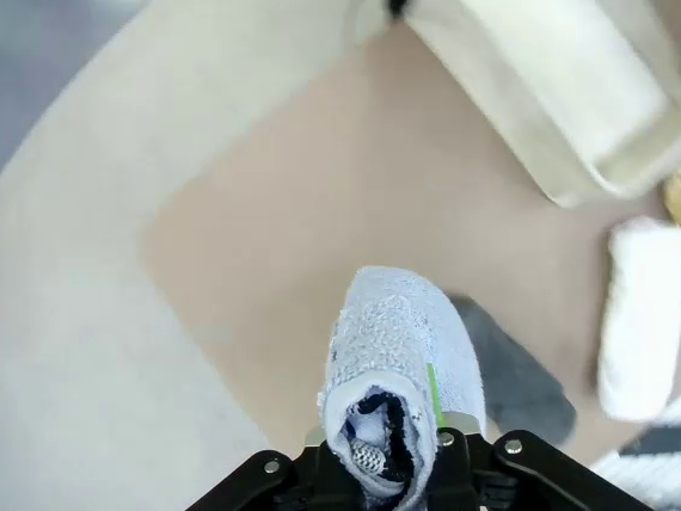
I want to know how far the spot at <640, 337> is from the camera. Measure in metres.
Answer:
~0.357 metres
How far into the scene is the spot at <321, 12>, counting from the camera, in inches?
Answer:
~50.4 inches
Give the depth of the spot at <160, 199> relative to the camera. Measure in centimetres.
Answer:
~140.7 centimetres
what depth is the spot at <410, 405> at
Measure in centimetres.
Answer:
~9.8 centimetres
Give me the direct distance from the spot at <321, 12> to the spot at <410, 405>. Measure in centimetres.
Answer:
~145.5 centimetres
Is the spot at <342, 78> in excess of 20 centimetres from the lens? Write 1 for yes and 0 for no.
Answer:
1
